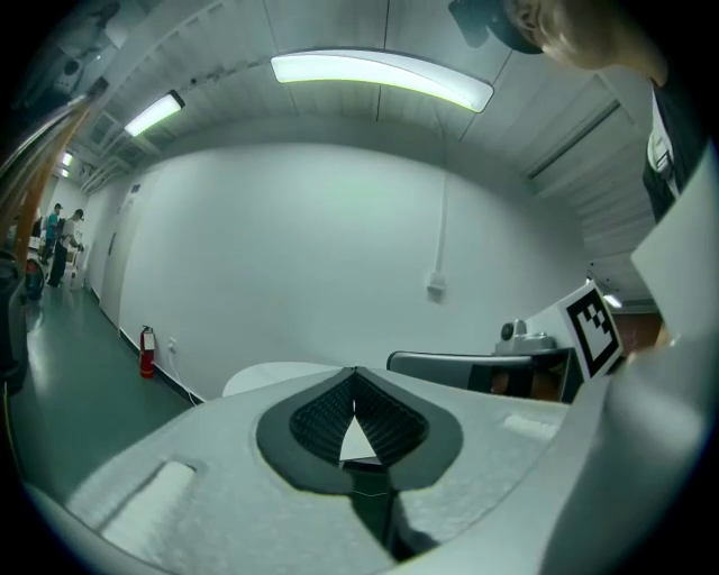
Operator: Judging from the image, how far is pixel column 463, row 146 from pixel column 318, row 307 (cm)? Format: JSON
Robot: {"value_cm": 166.9}
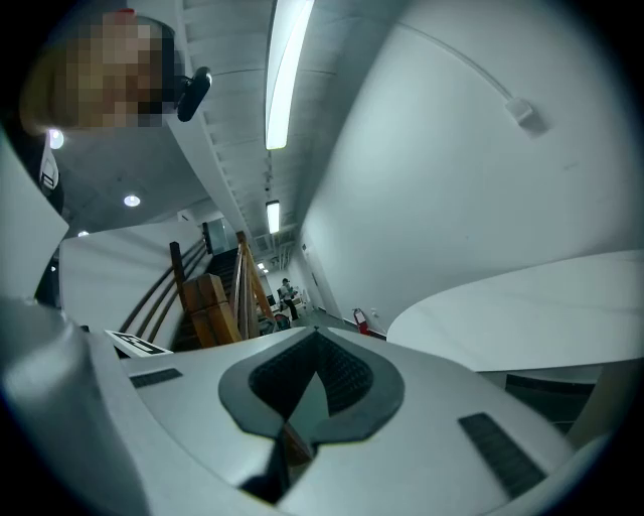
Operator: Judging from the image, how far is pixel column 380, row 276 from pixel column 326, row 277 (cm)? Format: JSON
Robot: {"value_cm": 158.8}
